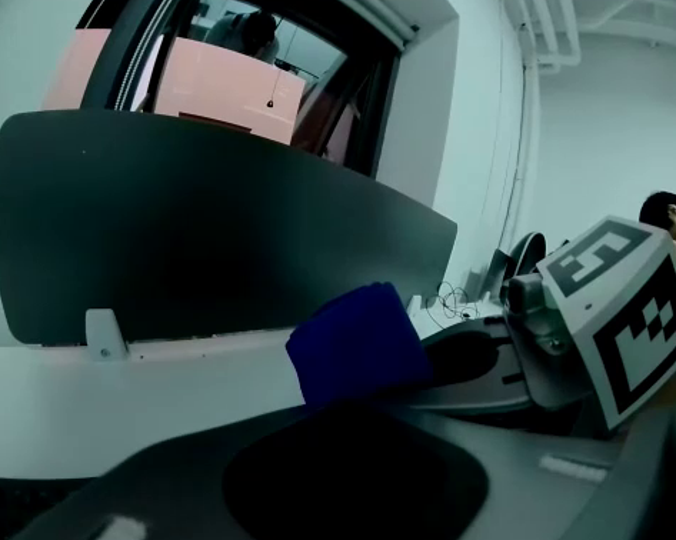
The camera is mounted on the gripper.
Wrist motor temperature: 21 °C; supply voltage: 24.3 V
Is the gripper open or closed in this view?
The gripper appears to be closed on a dark blue item.
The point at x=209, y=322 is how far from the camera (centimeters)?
23.9
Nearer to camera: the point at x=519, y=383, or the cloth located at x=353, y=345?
point at x=519, y=383
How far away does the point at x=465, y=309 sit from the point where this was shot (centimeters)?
65.7
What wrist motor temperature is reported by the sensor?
21 °C
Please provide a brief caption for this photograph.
Wrist-camera view of a white workspace
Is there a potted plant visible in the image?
No, there is no potted plant visible in the image.
